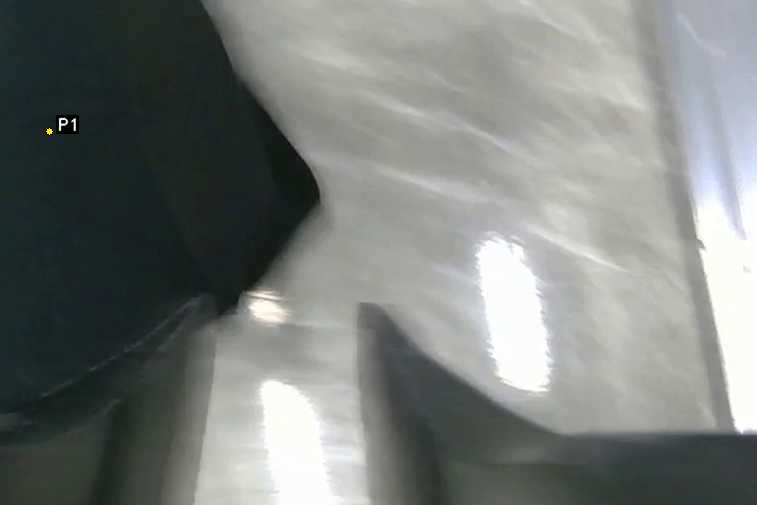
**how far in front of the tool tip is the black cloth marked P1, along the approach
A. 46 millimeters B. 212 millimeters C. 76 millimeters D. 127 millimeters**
D

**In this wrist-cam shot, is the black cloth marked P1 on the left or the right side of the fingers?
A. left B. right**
A

